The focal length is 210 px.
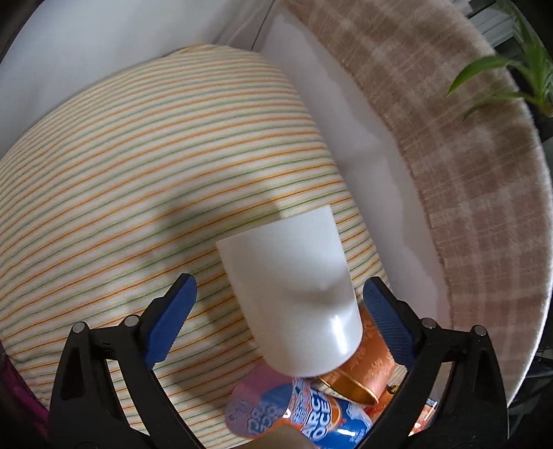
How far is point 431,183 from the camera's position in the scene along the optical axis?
0.142 meters

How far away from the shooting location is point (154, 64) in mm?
131

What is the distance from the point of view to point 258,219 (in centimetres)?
14.2

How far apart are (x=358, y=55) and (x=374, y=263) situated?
0.625 feet

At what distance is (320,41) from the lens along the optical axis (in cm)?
15.8

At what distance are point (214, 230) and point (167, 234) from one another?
0.031m

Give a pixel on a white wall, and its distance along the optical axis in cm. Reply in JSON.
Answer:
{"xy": [363, 138], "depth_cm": 18.6}

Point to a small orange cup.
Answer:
(363, 373)

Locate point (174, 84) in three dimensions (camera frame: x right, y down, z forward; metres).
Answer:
(-0.086, -0.111, 0.136)

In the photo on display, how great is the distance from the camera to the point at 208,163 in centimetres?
13.6

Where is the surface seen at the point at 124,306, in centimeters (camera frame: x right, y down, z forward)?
(-9.4, 5.3, 9.7)

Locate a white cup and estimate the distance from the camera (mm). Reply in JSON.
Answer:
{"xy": [294, 294], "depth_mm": 87}

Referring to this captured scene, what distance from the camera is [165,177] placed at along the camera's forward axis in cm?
12.3

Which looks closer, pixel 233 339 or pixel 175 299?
pixel 175 299

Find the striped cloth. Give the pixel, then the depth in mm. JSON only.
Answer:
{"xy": [138, 173], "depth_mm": 115}

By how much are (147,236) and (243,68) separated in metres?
0.171

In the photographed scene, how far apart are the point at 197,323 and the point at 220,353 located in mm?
25

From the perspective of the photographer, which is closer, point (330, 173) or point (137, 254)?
point (137, 254)

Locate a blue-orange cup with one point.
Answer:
(294, 414)

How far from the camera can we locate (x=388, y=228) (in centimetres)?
20.3

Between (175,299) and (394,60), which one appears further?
(394,60)

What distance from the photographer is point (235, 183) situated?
0.141 m
